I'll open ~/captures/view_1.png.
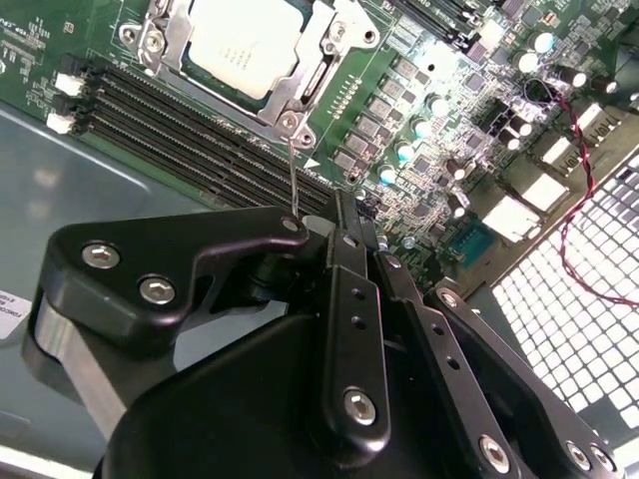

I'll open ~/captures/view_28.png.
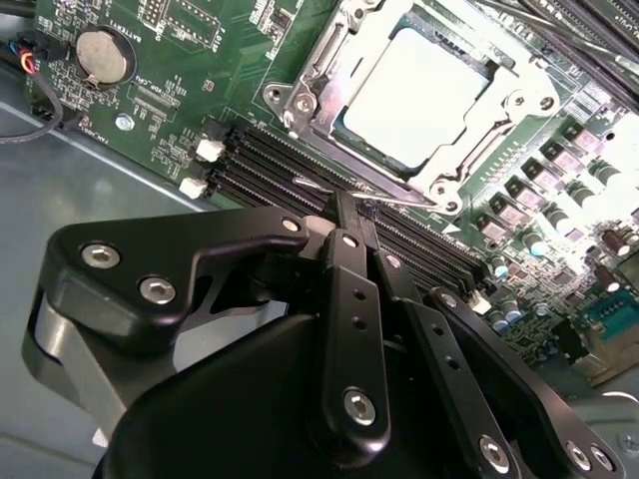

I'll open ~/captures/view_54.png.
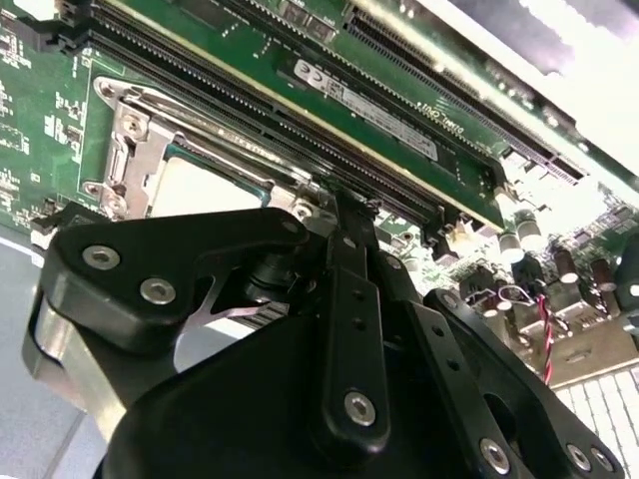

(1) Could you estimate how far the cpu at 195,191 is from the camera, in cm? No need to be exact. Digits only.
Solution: 16
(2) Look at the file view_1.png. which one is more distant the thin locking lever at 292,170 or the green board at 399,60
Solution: thin locking lever
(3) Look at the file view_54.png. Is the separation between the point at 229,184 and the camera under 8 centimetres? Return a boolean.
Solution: false
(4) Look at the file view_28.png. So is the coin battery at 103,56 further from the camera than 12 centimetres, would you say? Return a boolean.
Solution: true
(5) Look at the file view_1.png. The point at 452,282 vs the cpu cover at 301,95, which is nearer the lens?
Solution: cpu cover at 301,95
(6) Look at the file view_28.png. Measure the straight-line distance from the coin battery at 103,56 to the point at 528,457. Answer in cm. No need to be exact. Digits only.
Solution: 19
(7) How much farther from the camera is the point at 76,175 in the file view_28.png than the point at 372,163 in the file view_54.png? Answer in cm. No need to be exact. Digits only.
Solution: 3
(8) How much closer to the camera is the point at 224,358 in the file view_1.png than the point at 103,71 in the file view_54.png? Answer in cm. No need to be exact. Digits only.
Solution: 6
